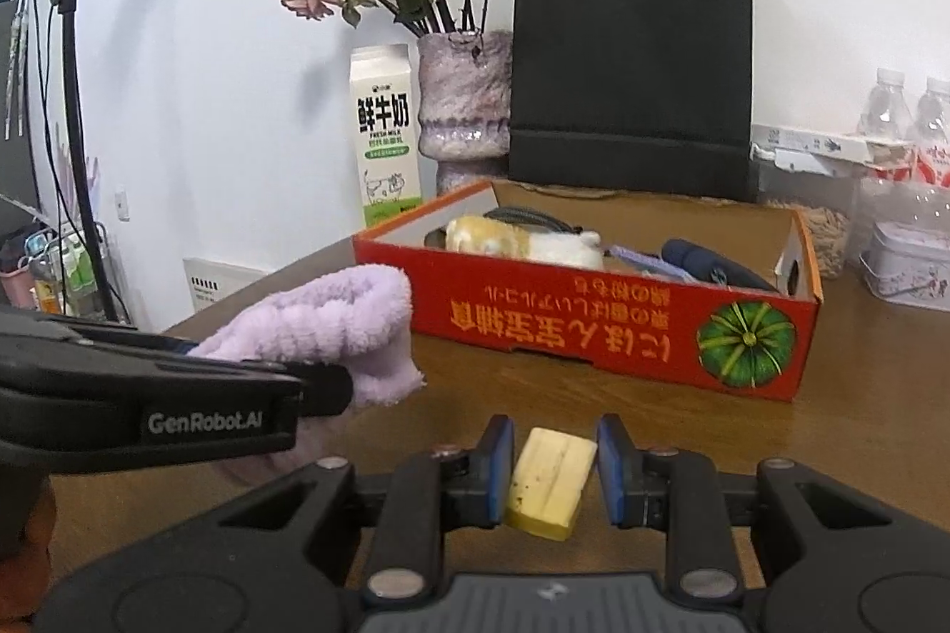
Input: Along the viewing direction, how far away is the small pale yellow block (millimeters)? Answer in JSON.
Output: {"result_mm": 114}
